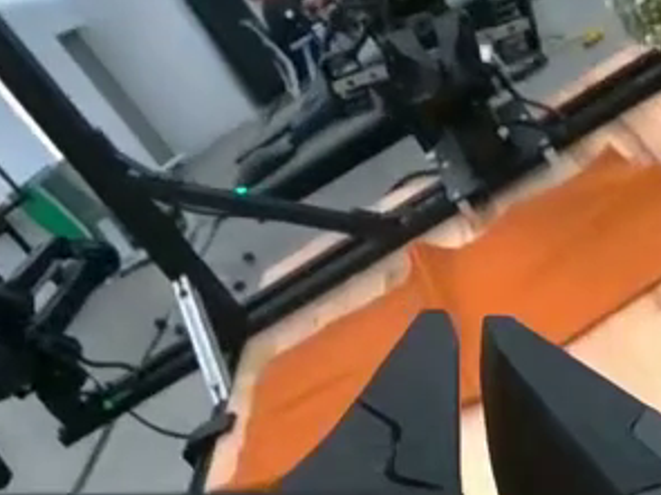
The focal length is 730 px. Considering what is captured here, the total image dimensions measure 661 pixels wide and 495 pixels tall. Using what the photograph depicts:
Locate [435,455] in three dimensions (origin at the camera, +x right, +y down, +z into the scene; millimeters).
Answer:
(9, 19, 65)

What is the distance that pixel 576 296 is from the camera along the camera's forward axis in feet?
1.76

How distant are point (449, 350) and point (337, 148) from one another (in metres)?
1.12

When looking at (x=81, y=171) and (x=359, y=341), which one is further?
(x=81, y=171)

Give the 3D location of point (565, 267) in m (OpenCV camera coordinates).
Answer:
(0.189, 0.016, 0.573)

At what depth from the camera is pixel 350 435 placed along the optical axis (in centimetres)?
6.9

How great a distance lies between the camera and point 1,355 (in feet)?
2.69

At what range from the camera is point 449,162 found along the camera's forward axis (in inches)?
34.62

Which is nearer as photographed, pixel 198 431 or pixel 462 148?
pixel 198 431

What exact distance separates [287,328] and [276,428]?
0.20 meters

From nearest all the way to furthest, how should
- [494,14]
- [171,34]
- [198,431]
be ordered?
[494,14]
[198,431]
[171,34]

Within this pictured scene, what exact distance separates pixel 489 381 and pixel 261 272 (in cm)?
98.2

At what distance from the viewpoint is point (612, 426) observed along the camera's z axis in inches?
2.75

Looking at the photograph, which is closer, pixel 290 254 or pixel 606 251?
pixel 606 251

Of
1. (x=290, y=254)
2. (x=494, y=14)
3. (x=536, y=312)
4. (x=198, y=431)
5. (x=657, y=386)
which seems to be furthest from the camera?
(x=290, y=254)

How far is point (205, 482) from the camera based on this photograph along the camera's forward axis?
67.2cm

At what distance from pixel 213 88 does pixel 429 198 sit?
14.779ft

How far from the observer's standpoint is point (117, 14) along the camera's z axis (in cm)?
492.4

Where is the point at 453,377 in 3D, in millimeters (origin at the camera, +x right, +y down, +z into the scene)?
(14, 15, 84)

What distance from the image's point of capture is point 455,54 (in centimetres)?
57.9

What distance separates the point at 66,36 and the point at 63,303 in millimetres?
4374

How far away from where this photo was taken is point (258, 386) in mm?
750

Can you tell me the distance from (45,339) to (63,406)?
0.09 metres
